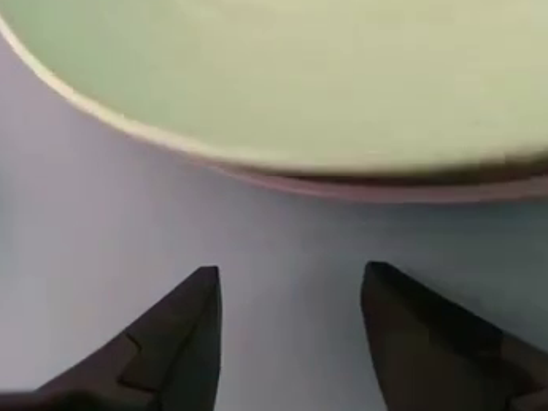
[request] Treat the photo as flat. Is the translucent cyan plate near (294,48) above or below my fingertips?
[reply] Above.
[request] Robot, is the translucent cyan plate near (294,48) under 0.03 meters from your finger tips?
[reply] No.
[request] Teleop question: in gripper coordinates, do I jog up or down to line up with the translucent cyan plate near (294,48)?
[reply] Up.
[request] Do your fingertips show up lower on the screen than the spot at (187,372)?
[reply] No.
